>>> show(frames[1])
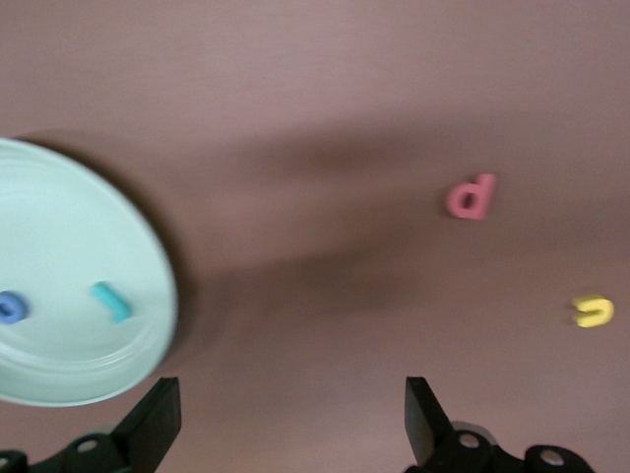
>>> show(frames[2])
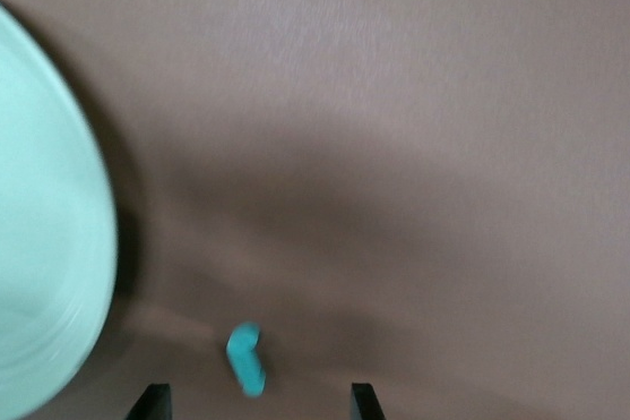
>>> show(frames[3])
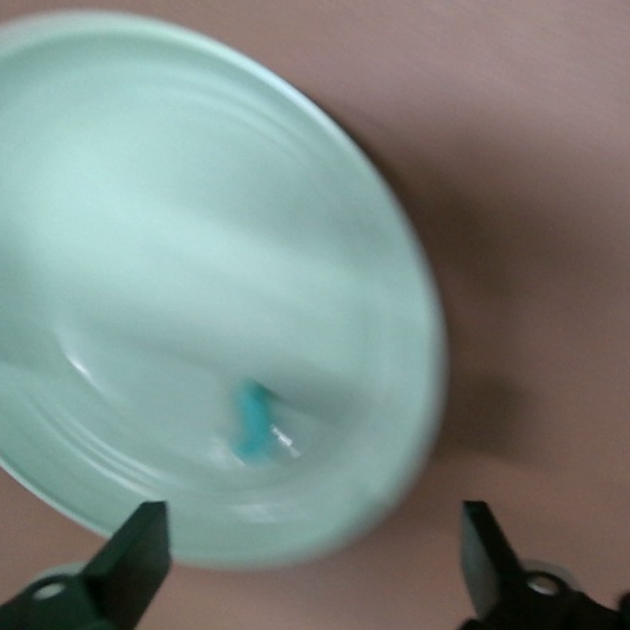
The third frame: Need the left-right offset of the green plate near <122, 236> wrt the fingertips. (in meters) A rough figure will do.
left by 0.07 m
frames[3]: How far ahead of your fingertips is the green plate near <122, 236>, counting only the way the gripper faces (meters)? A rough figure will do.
0.03 m
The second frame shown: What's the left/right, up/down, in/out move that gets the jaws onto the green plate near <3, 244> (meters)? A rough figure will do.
left by 0.11 m / up by 0.06 m / forward by 0.03 m
